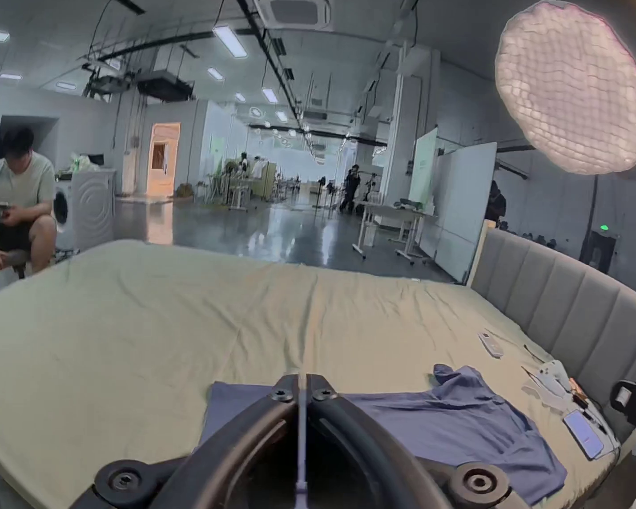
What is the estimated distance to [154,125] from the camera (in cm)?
577.9

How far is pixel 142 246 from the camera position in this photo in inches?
41.71

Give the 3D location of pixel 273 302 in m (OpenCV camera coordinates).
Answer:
(-0.139, 0.150, 0.771)

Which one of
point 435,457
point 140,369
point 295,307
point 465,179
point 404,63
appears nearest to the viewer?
point 435,457

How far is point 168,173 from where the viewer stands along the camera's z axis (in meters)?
6.297

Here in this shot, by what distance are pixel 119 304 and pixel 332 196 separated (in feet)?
21.620

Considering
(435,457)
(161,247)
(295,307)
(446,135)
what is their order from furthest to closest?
1. (446,135)
2. (161,247)
3. (295,307)
4. (435,457)

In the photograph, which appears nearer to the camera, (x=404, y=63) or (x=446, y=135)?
(x=404, y=63)

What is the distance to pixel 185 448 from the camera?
0.267 m

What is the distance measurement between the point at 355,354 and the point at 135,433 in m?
0.500

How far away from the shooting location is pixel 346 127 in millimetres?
7198

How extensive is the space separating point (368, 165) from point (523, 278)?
263.63 inches

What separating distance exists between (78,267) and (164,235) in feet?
8.583

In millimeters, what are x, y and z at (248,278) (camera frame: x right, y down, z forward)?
(-260, 90, 921)

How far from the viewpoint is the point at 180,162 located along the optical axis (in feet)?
20.047

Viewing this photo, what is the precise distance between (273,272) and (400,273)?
228.5cm

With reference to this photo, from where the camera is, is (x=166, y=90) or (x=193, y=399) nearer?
(x=193, y=399)

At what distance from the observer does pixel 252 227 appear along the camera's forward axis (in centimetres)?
413.6

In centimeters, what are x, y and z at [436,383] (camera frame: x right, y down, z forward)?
(28.7, 30.3, 51.5)

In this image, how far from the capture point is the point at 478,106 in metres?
5.982

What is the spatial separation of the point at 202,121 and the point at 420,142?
18.027 ft

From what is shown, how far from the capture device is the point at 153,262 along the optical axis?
0.908 meters

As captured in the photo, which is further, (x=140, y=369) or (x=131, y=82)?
(x=131, y=82)
